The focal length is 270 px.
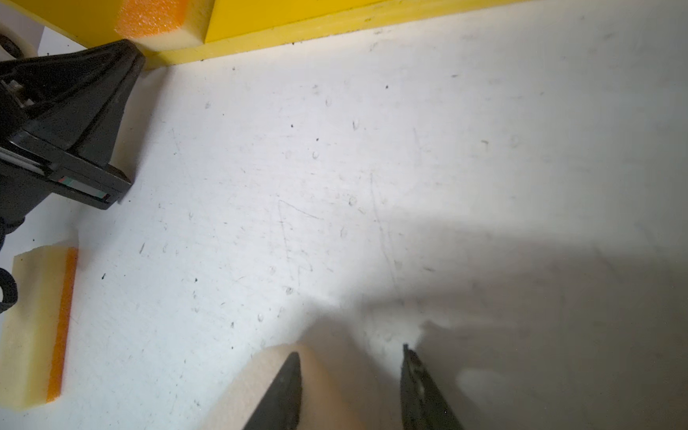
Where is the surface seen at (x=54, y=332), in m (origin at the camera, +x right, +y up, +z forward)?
(-0.235, -0.089, 0.226)

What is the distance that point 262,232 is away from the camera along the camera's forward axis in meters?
0.140

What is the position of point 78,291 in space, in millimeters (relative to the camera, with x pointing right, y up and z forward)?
(-225, -60, 233)

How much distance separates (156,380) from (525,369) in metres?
0.196

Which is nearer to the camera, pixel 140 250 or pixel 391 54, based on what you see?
pixel 391 54

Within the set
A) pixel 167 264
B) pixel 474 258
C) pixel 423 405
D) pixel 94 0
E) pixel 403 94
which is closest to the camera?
pixel 423 405

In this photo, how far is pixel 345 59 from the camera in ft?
0.428

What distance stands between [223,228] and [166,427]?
110 mm

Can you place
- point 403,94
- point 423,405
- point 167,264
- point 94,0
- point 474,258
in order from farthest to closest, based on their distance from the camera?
point 94,0 → point 167,264 → point 403,94 → point 474,258 → point 423,405

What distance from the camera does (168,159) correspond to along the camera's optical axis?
7.66 inches

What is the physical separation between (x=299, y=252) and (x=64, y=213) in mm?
293

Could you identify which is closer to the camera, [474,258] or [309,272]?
[474,258]

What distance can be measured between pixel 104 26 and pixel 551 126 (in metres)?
0.311

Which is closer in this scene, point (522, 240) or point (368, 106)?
point (522, 240)

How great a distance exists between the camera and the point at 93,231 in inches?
9.25

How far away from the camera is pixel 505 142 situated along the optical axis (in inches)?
3.59

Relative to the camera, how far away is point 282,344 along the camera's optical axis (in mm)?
125

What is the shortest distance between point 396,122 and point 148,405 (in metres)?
0.209

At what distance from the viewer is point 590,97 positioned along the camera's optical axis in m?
0.081

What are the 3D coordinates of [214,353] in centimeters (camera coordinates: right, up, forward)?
(-6.9, -6.9, 14.5)

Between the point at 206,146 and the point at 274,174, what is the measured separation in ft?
0.211

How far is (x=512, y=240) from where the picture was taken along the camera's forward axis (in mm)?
87

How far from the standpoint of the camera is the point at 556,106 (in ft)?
0.280
